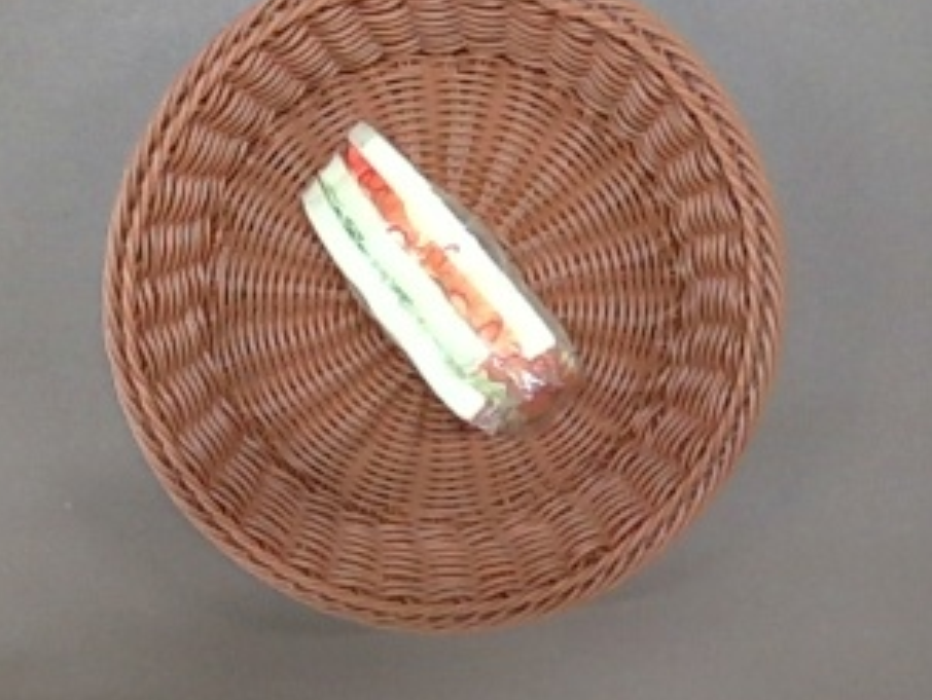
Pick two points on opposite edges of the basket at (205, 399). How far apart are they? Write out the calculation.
Physical size ~ 29.1 cm
Edge pixels: (103, 286), (782, 286)
Size in the image = 782 - 103 = 679 px
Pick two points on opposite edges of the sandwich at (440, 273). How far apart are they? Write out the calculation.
Physical size ~ 5.3 cm
Edge pixels: (377, 325), (483, 240)
Size in the image = sqrt((483 - 377)**2 + (325 - 240)**2) = 136 px
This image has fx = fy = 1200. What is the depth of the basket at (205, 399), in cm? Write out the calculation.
Distance from the camera = focal length * physical size / size in the image = 1200 * 29.1 / 679 = 51.4 cm
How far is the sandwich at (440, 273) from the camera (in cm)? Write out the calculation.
Distance from the camera = focal length * physical size / size in the image = 1200 * 5.3 / 136 = 46.8 cm
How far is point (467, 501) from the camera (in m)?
0.58
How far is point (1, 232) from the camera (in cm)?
55.9
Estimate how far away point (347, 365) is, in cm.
56.6
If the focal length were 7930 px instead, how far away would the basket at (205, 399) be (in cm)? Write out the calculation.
Distance from the camera = focal length * physical size / size in the image = 7930 * 29.1 / 679 = 339.9 cm
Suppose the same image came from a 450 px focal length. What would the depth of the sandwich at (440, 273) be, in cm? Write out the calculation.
Distance from the camera = focal length * physical size / size in the image = 450 * 5.3 / 136 = 17.5 cm
